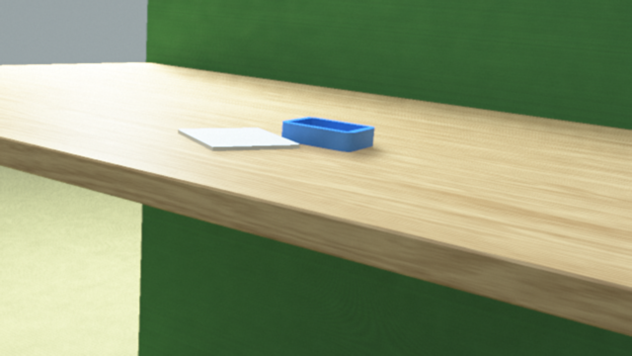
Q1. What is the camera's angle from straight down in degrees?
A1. 77 degrees

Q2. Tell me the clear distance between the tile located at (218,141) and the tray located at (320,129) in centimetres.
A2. 0.4cm

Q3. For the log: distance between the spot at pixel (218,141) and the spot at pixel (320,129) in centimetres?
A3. 11.4cm

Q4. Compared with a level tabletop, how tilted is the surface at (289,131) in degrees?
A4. 90 degrees

